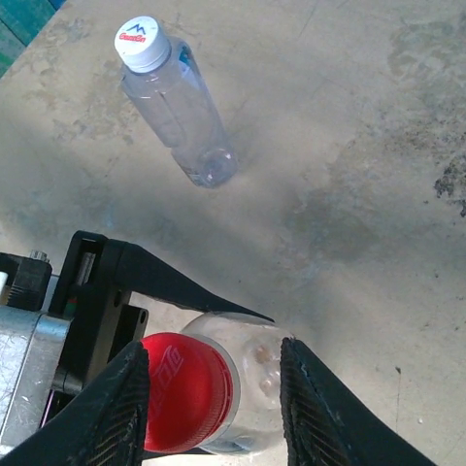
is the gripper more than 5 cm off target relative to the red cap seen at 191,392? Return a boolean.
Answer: false
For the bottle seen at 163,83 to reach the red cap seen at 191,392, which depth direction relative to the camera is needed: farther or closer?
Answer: closer
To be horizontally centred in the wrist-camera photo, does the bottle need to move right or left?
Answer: right
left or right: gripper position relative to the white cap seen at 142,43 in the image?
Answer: right
